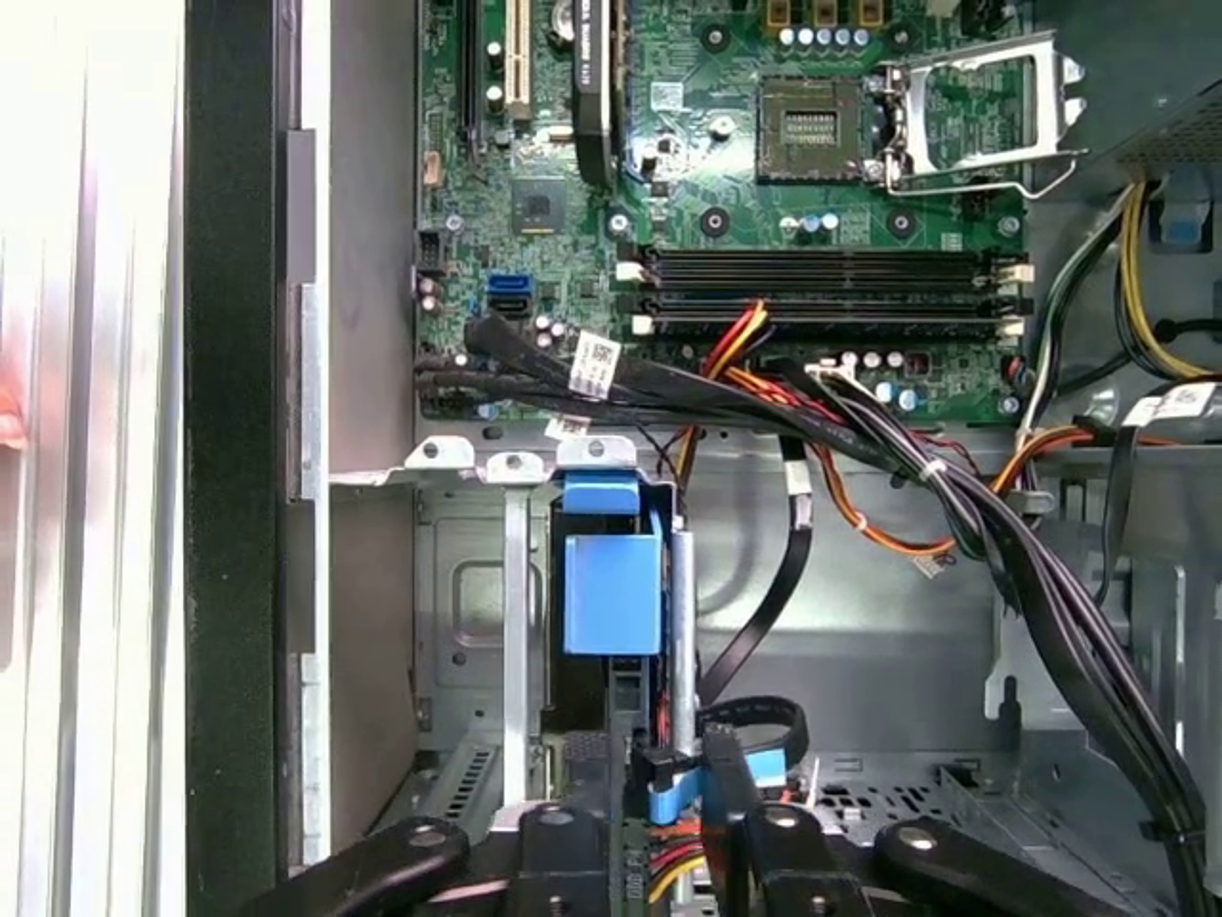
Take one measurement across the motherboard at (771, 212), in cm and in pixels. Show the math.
Physical size ≈ 24.3 cm
Endpoints: (419, 212), (1022, 212)
Size in the image = 1022 - 419 = 603 px
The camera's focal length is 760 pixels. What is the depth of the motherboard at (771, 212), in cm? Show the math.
Depth = focal length × physical size / size in the image = 760 × 24.3 / 603 = 30.6 cm
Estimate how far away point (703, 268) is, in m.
0.296
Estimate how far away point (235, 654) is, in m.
0.150
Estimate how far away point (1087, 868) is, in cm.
25.1
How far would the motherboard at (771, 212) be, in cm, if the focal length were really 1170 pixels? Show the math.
Depth = focal length × physical size / size in the image = 1170 × 24.3 / 603 = 47.1 cm
